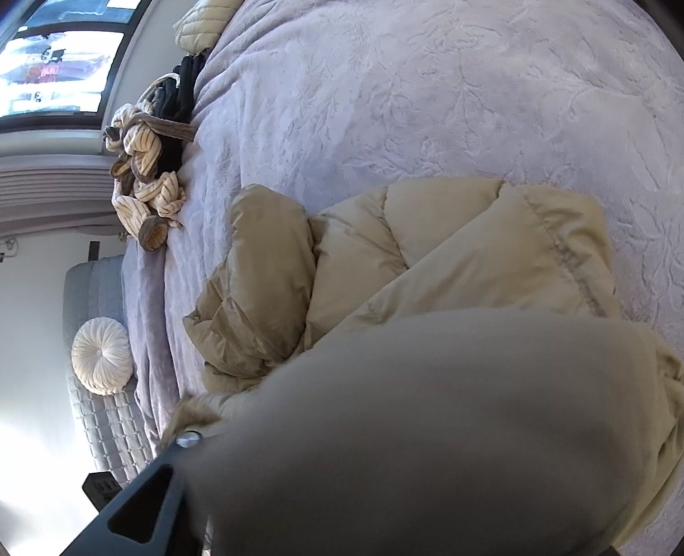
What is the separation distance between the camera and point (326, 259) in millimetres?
177

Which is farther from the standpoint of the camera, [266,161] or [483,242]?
[266,161]

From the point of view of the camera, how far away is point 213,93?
1.385 ft

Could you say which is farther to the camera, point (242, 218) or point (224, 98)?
point (224, 98)

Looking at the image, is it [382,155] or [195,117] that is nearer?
[382,155]

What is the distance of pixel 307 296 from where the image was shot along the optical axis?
0.644 ft

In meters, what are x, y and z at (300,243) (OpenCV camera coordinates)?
(-0.029, -0.025, 0.197)

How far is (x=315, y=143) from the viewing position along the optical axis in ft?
0.750

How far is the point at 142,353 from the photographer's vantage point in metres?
0.787

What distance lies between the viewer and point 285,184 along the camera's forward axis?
0.849 feet

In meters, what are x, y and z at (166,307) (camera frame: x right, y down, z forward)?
(-0.479, 0.075, 0.653)

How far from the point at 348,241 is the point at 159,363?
2.404 feet

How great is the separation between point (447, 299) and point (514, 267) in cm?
3.3

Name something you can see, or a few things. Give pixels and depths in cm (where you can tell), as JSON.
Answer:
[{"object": "round white cushion", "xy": [103, 356], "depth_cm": 85.8}, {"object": "held fabric", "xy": [437, 439]}]

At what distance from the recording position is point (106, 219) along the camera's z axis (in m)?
1.421

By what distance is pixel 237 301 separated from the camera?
208 millimetres

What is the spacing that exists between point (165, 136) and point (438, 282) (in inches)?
26.87

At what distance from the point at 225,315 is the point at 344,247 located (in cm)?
13.4
